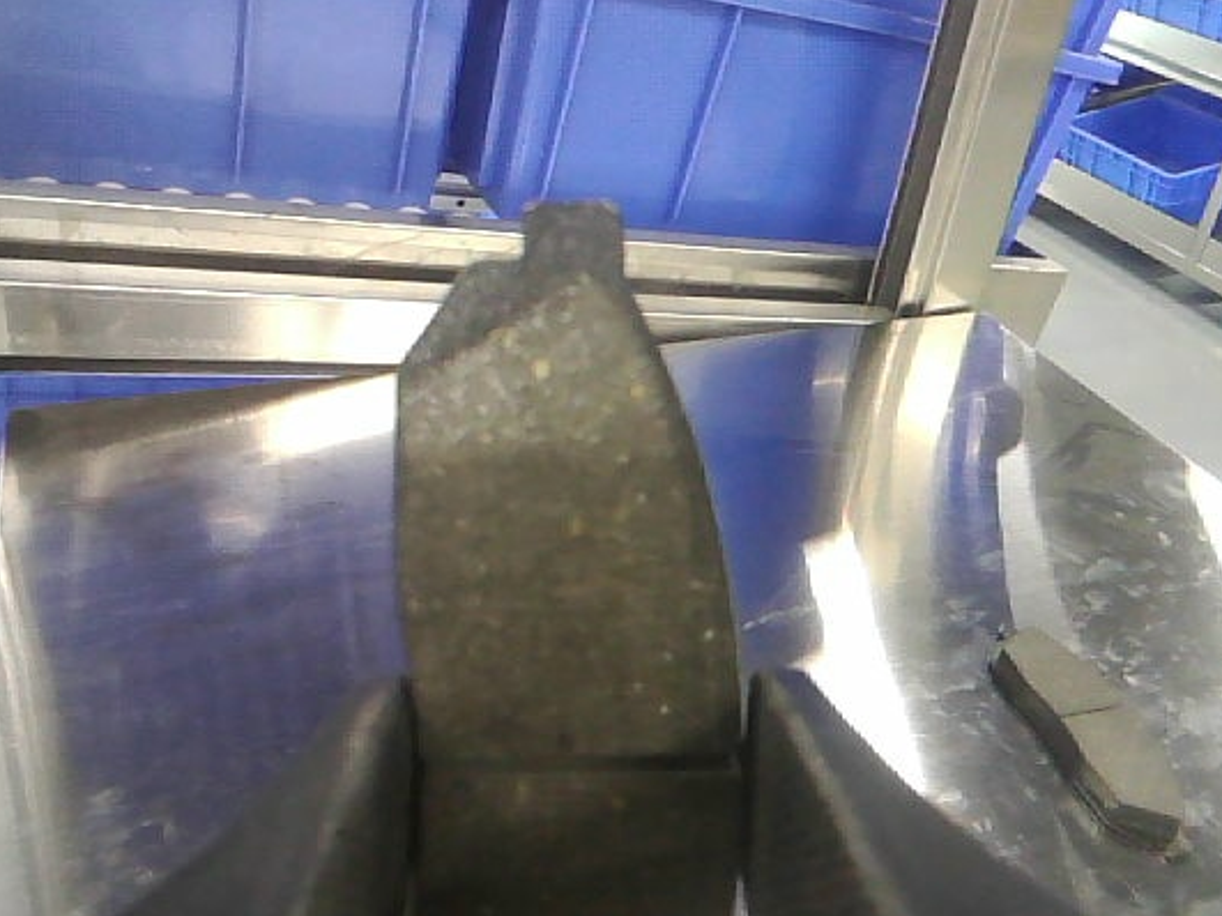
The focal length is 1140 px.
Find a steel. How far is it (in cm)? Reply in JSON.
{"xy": [1004, 28], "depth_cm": 68.6}
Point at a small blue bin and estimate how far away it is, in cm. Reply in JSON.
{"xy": [215, 77], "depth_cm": 67.5}
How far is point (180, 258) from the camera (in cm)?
62.9
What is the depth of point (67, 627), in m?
0.462
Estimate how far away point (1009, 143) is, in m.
0.733
